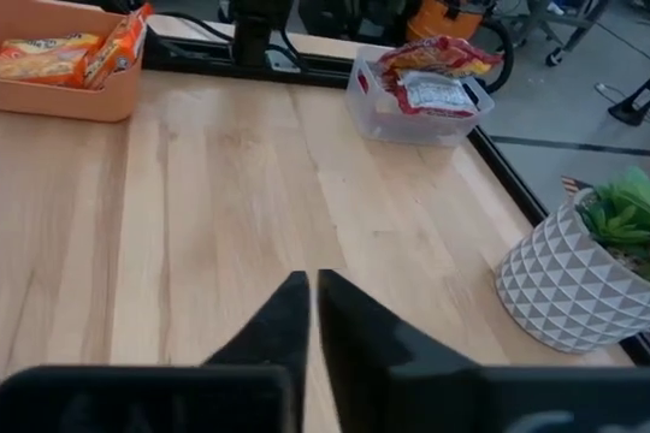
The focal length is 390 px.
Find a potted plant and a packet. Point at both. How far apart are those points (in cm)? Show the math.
Potted plant: pixel (577, 272), depth ≈ 35.1 cm
Packet: pixel (31, 60), depth ≈ 45.1 cm
Gap across the image ≈ 60.4 cm
Depth gap = 45.1 − 35.1 = 10.0 cm
Distance = √(gap across the image² + depth gap²) = √(60.4² + 10.0²) = 61.2 cm
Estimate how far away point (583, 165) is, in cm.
240.9
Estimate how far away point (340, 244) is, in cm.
43.7
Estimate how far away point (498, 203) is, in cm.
55.2
